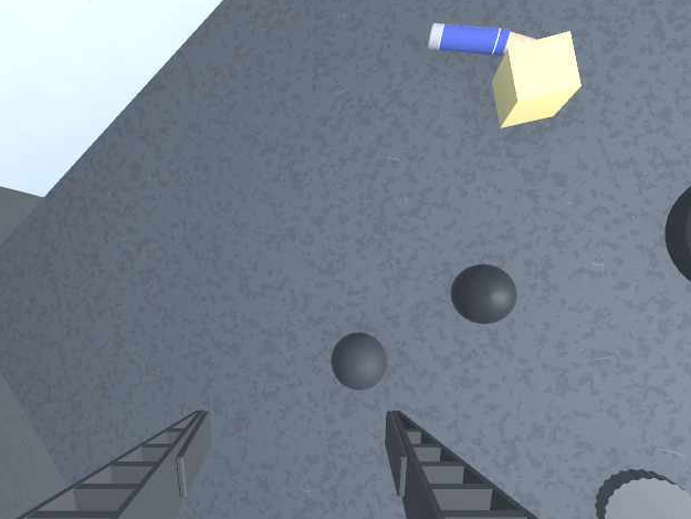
* **the cube @ (535,80) z distance from camera:** 22.8 centimeters
* **camera range to the spot at (516,13):** 27.2 centimeters
* **nearer of the ball @ (358,361) and the marker @ (473,39):** the ball
* **camera depth of the spot at (658,144):** 24.8 centimeters
* **the spot at (373,393) depth (from camera):** 26.2 centimeters
